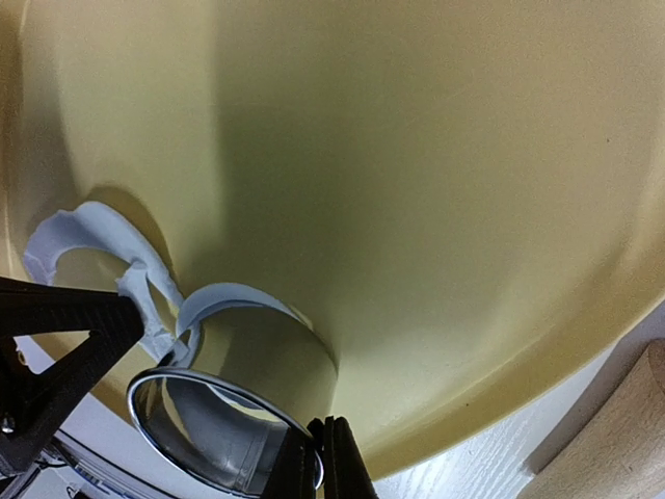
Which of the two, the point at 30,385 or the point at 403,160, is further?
the point at 30,385

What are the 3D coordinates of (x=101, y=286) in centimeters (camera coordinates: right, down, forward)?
(-9.5, 1.5, 13.1)

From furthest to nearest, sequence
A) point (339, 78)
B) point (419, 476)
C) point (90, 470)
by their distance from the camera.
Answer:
point (90, 470)
point (419, 476)
point (339, 78)

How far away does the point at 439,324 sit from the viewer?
3.76 inches

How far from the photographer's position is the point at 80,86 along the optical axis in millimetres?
90

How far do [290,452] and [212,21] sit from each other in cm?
10.4

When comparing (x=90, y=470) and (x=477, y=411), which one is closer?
(x=477, y=411)

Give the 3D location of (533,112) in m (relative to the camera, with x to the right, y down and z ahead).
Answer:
(0.045, -0.029, 0.064)

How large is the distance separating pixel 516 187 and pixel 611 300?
0.042 m

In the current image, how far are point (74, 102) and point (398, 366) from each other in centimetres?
13.8

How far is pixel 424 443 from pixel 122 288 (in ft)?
0.400

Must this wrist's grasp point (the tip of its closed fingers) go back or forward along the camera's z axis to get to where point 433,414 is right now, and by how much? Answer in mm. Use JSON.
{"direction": "forward", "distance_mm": 19}

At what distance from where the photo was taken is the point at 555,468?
0.097m

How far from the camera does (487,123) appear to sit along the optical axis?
68 millimetres

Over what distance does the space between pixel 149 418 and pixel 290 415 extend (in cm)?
4.9

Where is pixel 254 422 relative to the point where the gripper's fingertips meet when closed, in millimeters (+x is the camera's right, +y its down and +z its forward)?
(-27, 8, 19)

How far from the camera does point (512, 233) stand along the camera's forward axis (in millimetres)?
78

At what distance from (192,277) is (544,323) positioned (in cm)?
10.9

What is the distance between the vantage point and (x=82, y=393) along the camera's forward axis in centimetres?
10.0

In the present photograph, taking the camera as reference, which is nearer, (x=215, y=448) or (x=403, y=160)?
(x=403, y=160)

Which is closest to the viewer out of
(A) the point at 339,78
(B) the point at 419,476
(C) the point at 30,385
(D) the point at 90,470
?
(A) the point at 339,78

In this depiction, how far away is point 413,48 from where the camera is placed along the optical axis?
65 millimetres

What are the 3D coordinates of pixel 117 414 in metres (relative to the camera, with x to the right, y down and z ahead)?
(-0.123, 0.097, 0.172)

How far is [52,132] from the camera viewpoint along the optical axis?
101mm

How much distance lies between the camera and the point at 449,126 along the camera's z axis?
7.1 cm

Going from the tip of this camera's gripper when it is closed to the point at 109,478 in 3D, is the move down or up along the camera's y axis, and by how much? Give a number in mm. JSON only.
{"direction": "down", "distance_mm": 219}

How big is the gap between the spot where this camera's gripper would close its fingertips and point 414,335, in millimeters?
36
